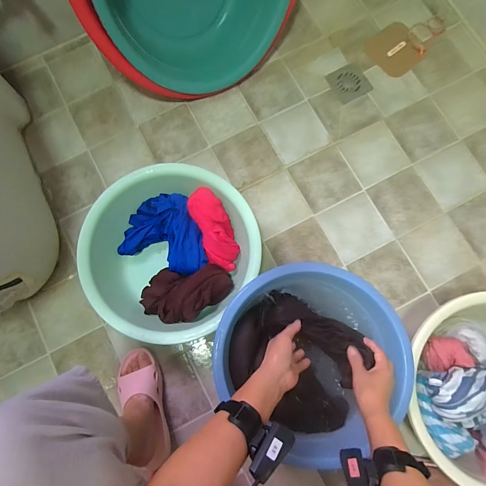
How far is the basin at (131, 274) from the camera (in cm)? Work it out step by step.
Opposite edges: (76, 254), (262, 254)
Real size ~ 43.6 cm
Size in the image = 262 - 76 = 186 px
Focal length ~ 290 px
Distance = focal length * real size / size in the image = 290 * 43.6 / 186 = 68.0 cm
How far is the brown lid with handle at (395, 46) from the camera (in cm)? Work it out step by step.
Opposite edges: (378, 32), (413, 68)
Real size ~ 14.4 cm
Size in the image = sqrt((413 - 378)**2 + (68 - 32)**2) = 50 px
Distance = focal length * real size / size in the image = 290 * 14.4 / 50 = 83.5 cm
